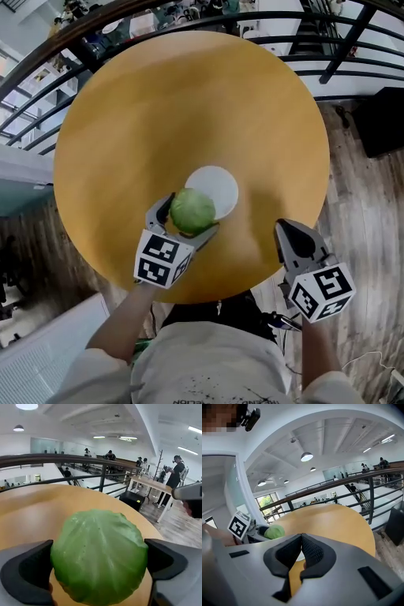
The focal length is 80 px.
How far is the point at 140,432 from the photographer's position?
13.354ft

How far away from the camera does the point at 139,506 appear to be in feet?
4.46

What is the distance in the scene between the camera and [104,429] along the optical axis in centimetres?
489.1

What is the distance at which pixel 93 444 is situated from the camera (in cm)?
601.2

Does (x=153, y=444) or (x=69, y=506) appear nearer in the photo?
(x=69, y=506)

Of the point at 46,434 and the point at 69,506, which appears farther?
the point at 46,434

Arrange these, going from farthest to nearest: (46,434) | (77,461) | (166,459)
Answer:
(166,459), (46,434), (77,461)

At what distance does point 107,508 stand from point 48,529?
29.8cm

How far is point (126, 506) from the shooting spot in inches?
20.52

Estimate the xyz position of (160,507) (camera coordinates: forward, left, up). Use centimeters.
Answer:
(264.2, -209.4, -10.6)

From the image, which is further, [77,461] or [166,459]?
[166,459]

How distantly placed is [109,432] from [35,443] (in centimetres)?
538.7

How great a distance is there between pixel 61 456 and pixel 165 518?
8.992 feet

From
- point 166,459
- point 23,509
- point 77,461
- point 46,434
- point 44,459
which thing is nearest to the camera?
point 23,509

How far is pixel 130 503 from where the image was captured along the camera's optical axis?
1.42 meters

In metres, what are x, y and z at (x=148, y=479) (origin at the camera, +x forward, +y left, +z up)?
(1.941, -1.225, 0.648)

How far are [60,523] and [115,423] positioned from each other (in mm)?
6137

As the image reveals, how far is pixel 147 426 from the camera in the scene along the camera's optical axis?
176.5cm

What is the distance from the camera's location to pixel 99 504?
0.49 metres

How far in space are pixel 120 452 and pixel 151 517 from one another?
19.198ft

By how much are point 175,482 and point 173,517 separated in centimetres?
106.4

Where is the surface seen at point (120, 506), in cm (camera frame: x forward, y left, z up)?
(50.2, -11.4, -1.1)

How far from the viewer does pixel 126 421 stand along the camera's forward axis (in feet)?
10.90
